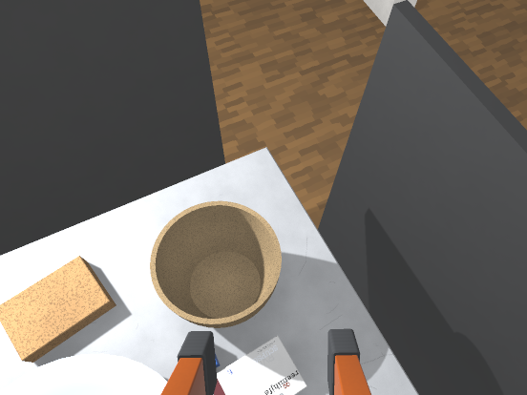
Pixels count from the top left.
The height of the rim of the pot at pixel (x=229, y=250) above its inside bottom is 94 mm.
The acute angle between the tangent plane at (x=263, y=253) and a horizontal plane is 79°.
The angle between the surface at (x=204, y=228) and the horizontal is 81°.
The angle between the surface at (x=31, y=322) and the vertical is 90°.
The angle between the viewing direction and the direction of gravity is 28°.
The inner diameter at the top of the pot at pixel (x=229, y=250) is 116 mm.
